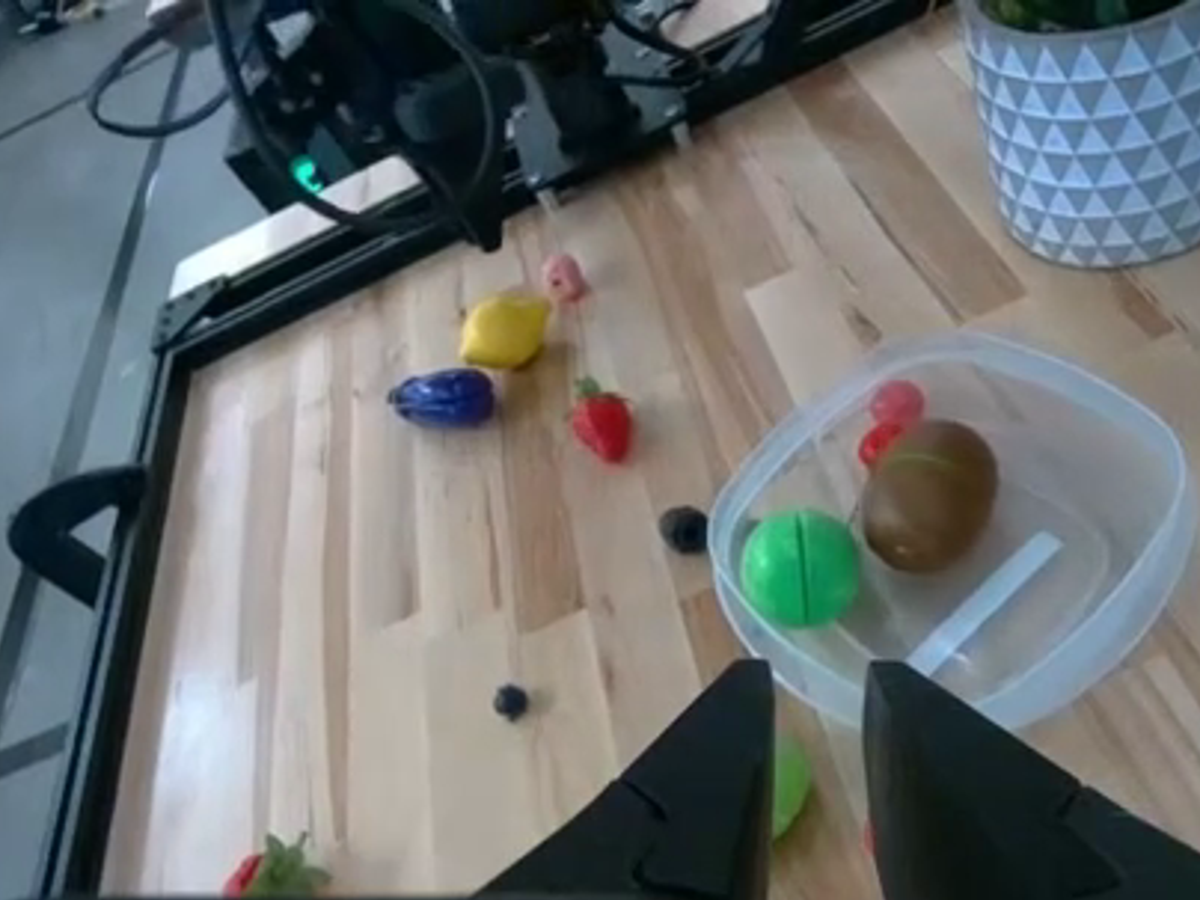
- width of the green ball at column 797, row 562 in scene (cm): 4.7
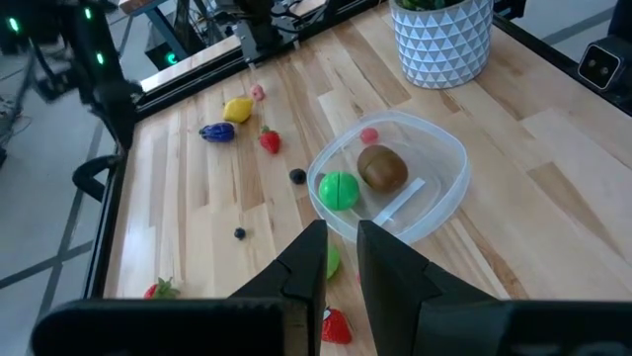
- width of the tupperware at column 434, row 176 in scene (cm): 19.7
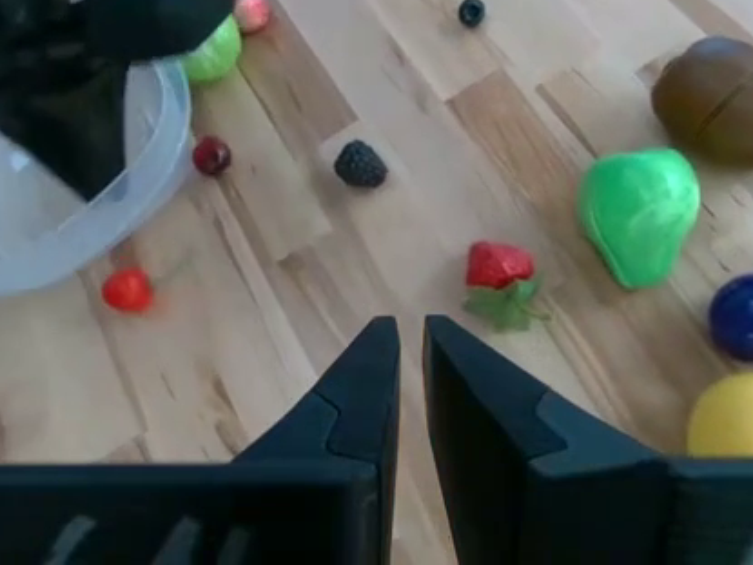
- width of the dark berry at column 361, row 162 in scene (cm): 2.7
